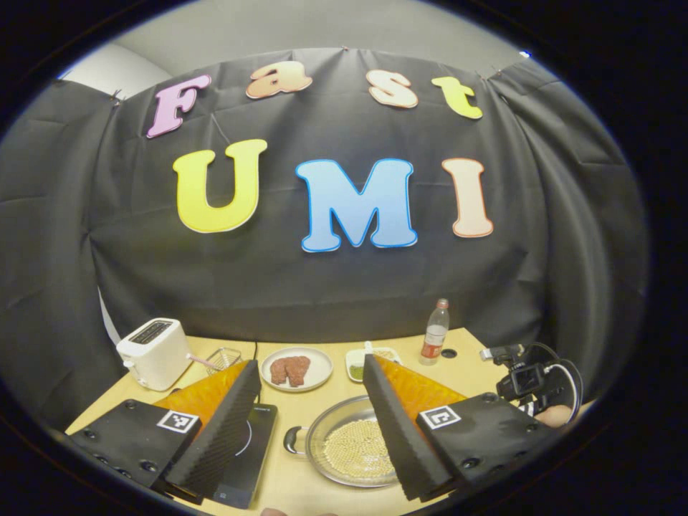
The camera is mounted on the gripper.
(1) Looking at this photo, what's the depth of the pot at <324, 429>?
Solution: 35.3 centimeters
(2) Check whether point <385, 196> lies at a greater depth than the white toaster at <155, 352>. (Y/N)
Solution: Y
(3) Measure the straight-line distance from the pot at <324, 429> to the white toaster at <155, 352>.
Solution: 50.5 centimeters
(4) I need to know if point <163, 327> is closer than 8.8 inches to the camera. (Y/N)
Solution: N
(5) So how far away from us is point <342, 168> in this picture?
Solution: 71.1 centimeters
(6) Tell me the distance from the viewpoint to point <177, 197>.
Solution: 63.5 centimeters
